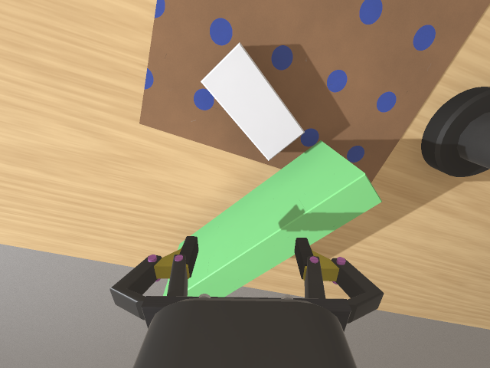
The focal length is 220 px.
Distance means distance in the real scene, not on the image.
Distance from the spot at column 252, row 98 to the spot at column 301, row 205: 0.098 metres
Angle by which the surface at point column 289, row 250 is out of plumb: 90°
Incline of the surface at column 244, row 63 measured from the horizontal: 0°
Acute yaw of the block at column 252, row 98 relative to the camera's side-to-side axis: 50°
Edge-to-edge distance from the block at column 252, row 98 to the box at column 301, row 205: 0.027 metres
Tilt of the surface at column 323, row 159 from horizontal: 90°
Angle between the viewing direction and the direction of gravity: 26°
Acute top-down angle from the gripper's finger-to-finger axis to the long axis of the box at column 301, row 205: 39°
